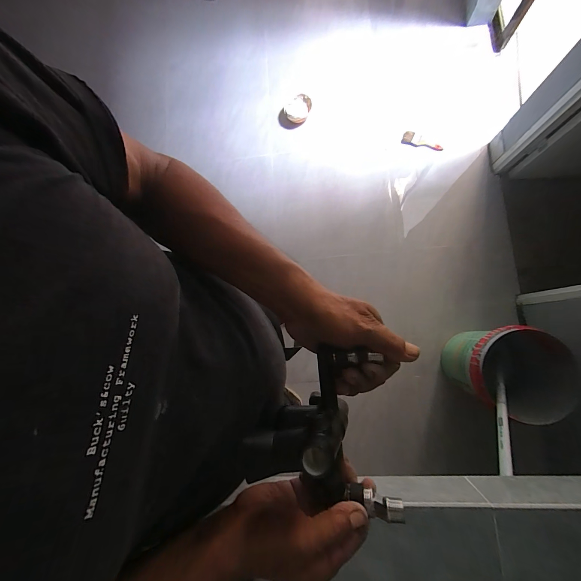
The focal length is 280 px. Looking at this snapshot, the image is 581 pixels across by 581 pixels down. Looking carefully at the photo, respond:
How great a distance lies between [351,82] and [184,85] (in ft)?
3.00

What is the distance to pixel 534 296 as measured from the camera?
3.664ft

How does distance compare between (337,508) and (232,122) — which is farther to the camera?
(232,122)

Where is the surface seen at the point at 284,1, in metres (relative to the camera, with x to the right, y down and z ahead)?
(-0.033, -1.754, 1.660)

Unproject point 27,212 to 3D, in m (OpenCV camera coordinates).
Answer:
(-0.139, -0.041, 0.150)

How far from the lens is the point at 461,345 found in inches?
43.42

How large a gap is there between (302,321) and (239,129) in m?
1.49

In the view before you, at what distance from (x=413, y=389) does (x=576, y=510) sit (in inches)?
30.42

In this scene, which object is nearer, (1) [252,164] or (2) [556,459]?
(2) [556,459]

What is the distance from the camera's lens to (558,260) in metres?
1.31

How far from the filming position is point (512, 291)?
1377 mm

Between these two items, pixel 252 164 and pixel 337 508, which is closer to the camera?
pixel 337 508

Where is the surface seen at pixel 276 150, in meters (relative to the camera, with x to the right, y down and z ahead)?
(-0.068, -0.747, 1.466)

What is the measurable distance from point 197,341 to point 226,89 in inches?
66.81

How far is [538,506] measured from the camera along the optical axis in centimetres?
45.8

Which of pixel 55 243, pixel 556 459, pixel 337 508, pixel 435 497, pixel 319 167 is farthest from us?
pixel 319 167

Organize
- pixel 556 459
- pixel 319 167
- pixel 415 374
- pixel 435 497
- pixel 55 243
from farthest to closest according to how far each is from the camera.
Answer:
1. pixel 319 167
2. pixel 415 374
3. pixel 556 459
4. pixel 435 497
5. pixel 55 243

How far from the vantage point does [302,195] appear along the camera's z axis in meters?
1.49

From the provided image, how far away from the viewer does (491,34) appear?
1.44 meters

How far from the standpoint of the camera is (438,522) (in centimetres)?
47.0

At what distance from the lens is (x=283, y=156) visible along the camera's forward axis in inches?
57.89

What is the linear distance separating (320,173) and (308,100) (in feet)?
1.24

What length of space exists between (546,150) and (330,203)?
3.098 ft
